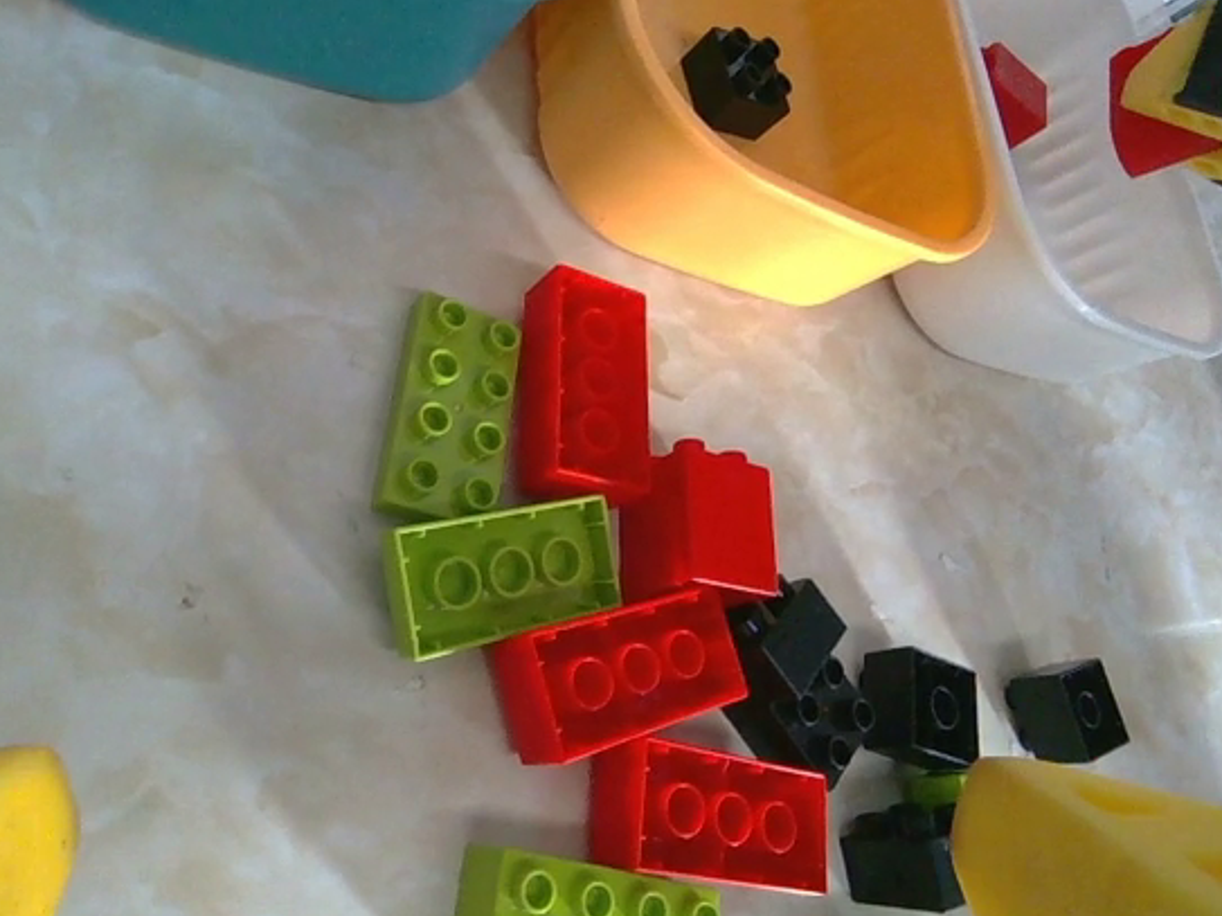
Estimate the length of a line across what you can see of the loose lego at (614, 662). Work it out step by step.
True span ≈ 3.1 cm
Edges: (601, 615), (635, 737)
Span in pixels = sqrt((635 - 601)^2 + (737 - 615)^2) = 127 px
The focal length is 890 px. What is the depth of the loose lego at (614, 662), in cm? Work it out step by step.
Depth = focal length * true span / span in pixels = 890 * 3.1 / 127 = 21.7 cm
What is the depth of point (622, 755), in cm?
22.4
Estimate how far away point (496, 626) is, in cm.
22.5
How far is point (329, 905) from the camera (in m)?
0.193
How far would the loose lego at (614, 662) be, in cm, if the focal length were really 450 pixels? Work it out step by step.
Depth = focal length * true span / span in pixels = 450 * 3.1 / 127 = 11.0 cm
